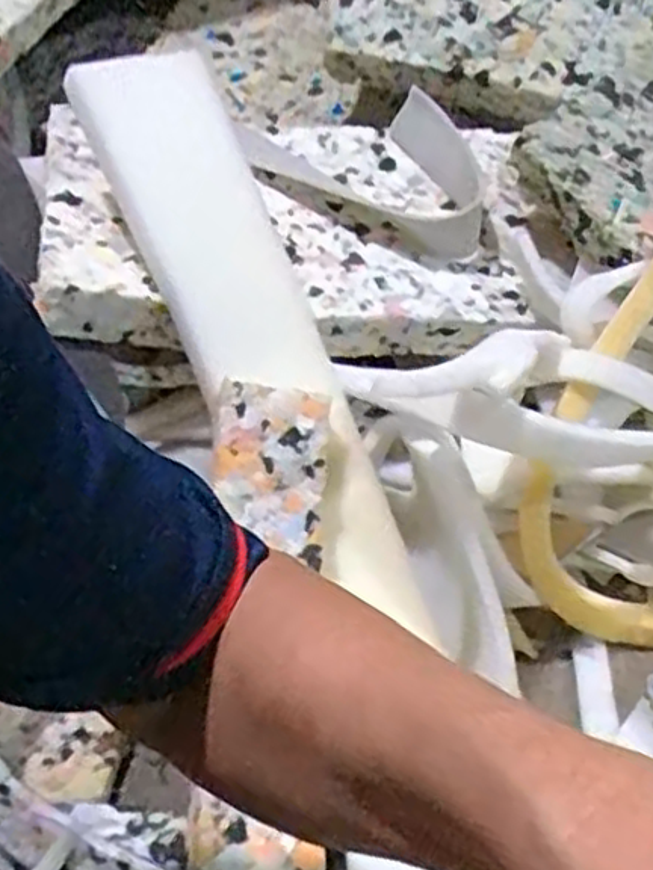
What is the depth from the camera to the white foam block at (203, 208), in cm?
63.6
